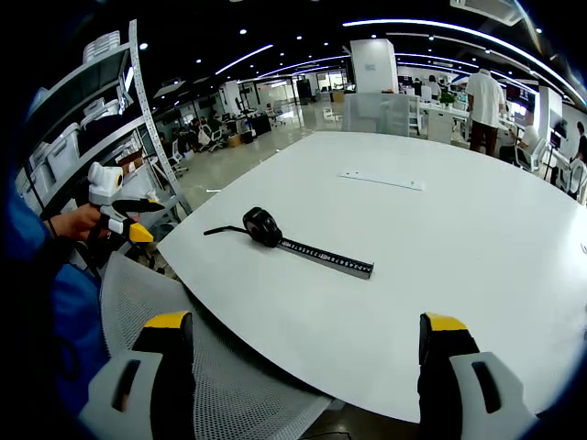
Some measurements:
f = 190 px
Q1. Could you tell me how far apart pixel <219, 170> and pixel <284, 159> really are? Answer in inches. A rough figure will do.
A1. ~120 inches

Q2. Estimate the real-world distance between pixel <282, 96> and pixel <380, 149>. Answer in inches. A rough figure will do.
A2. ~242 inches

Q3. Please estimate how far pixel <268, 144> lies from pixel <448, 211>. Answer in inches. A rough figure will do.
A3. ~165 inches

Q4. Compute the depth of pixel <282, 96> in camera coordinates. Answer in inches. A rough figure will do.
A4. ~215 inches

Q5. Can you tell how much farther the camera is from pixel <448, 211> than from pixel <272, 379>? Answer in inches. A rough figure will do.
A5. ~8 inches

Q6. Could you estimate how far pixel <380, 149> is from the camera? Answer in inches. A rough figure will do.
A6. ~32 inches

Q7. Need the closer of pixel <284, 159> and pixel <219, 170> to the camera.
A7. pixel <284, 159>

